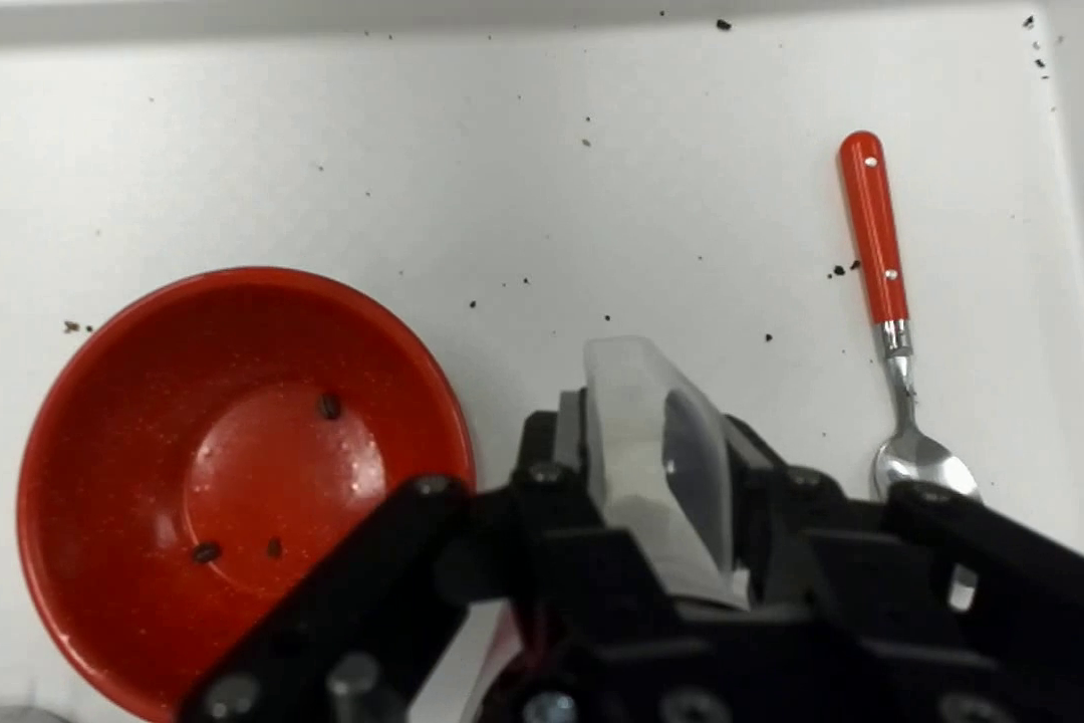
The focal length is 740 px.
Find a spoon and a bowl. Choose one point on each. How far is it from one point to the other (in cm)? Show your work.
Spoon: at (914, 460), depth ≈ 30.4 cm
Bowl: at (249, 405), depth ≈ 32.4 cm
Gap in the image plane ≈ 28.2 cm
Depth gap = 32.4 - 30.4 = 2.0 cm
Total distance = √(gap in the image plane² + depth gap²) = √(28.2² + 2.0²) = 28.3 cm
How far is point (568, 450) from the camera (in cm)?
14.2
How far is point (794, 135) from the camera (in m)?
0.33
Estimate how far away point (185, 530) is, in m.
0.32
